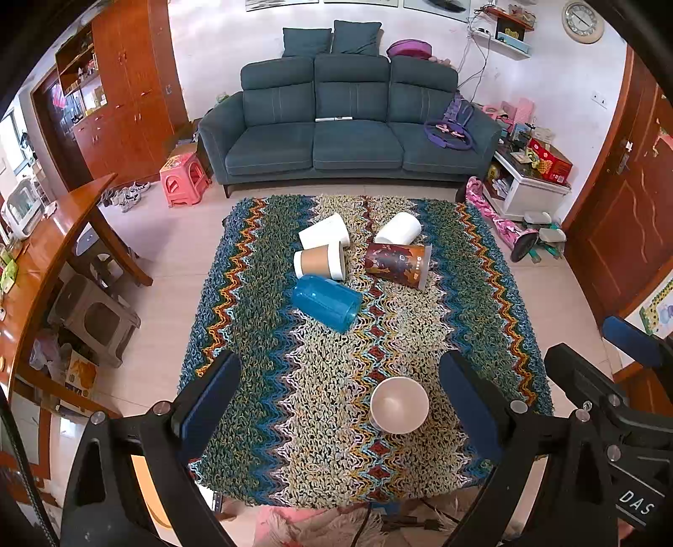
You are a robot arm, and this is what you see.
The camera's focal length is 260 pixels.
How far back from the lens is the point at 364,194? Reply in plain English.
The distance from the camera to the point at 364,194 comes out to 160.5 centimeters.
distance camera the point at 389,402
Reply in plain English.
From the lens, the point at 389,402 is about 27.5 centimeters away.
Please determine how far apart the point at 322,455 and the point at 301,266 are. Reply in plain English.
The point at 322,455 and the point at 301,266 sit about 30.5 centimeters from each other.
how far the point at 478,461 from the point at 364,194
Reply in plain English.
The vector from the point at 478,461 to the point at 364,194 has a length of 156.9 centimeters.
